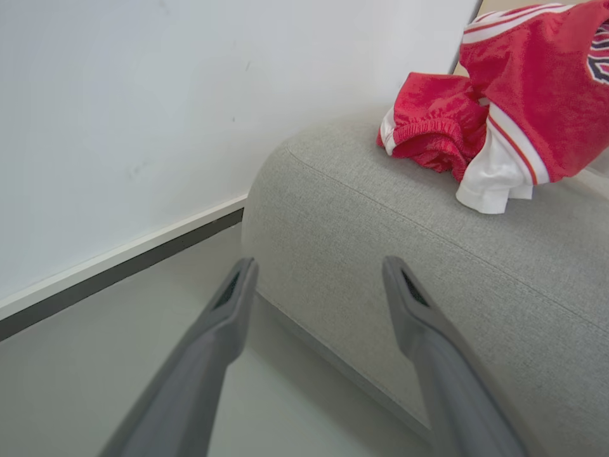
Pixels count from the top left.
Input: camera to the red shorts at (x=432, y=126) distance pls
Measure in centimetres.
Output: 31.1 cm, roughly.
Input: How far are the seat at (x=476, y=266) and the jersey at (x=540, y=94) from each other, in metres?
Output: About 0.157 m.
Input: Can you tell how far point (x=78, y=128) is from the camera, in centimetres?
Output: Its depth is about 40.5 cm.
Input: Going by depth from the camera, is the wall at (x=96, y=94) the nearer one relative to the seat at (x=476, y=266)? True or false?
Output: False.
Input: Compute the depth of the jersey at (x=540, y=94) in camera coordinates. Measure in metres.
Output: Approximately 0.255 m.
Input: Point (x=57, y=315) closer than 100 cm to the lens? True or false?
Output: True.
